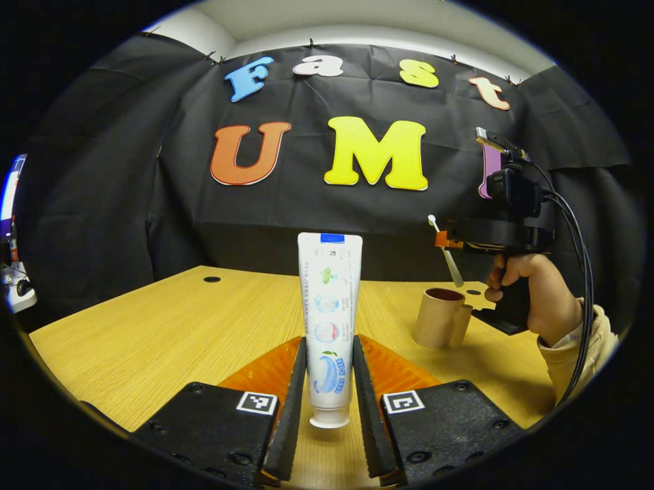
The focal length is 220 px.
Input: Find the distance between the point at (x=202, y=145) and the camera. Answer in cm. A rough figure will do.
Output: 64 centimetres
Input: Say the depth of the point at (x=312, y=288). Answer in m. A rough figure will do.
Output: 0.12 metres
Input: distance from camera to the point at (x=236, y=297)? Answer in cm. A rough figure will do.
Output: 47 centimetres
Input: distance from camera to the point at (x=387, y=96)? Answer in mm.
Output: 642 millimetres
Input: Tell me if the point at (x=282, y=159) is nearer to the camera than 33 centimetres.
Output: nope
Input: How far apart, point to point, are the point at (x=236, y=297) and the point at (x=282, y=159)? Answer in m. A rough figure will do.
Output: 0.51 metres
